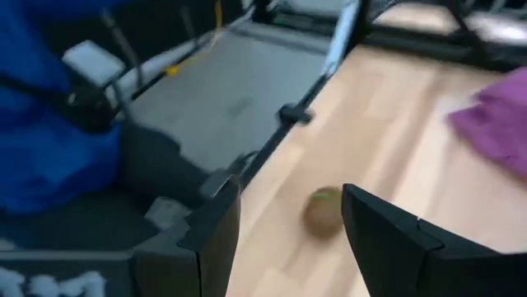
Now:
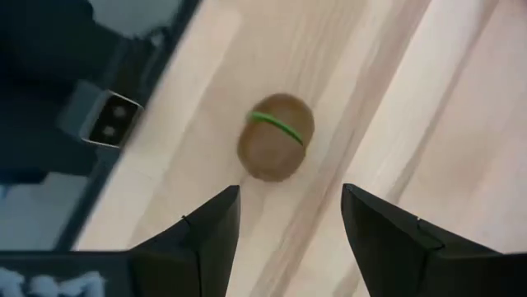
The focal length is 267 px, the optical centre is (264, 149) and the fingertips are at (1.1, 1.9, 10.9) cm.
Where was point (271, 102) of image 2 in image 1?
[325, 189]
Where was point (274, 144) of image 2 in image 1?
[327, 214]
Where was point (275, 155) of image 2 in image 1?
[327, 218]
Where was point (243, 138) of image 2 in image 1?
[306, 210]
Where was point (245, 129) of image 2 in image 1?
[308, 205]
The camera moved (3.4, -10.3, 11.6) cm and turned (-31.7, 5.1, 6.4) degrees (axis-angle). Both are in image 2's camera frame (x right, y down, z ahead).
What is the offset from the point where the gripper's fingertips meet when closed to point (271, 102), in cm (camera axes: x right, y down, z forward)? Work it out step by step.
In image 1: (325, 189)
Lens distortion: small
With the camera's turn undone = (325, 189) rotated by (31.7, -5.1, -6.4) degrees = (299, 29)
Shift in y = 29 − 102 = -73 px
Pixels from centre = 29 − 149 = -120 px
Depth = (focal length × move down − pixels from centre × move ahead) / shift = (267 × (-10.3) − (-120) × 11.6) / (-73) = (-2750.1 − (-1392)) / (-73) = -1358.1 / (-73) = 18.6 cm
Right of the camera = (x − centre x) × depth / focal length = (271 − 264) × 18.6 / 267 = 0.5 cm
Down from the camera = (y − centre y) × depth / focal length = (102 − 149) × 18.6 / 267 = -3.3 cm
Offset = (right, down, depth) − fingertips = (0.5, -3.3, 18.6) − (1.1, 1.9, 10.9) = (-0.6, -5.2, 7.7) cm
Between the fingers? no
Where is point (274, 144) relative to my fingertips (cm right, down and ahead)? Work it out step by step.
In image 1: (327, 214)
Lens distortion: small
With the camera's turn undone = (327, 214) rotated by (31.7, -5.1, -6.4) degrees = (302, 56)
Shift in y = 56 − 144 = -88 px
Pixels from centre = 56 − 149 = -93 px
Depth = (focal length × move down − pixels from centre × move ahead) / shift = (267 × (-10.3) − (-93) × 11.6) / (-88) = (-2750.1 − (-1078.8)) / (-88) = -1671.3 / (-88) = 19.0 cm
Right of the camera = (x − centre x) × depth / focal length = (274 − 264) × 19.0 / 267 = 0.7 cm
Down from the camera = (y − centre y) × depth / focal length = (144 − 149) × 19.0 / 267 = -0.4 cm
Offset = (right, down, depth) − fingertips = (0.7, -0.4, 19.0) − (1.1, 1.9, 10.9) = (-0.4, -2.3, 8.1) cm
Between the fingers? no
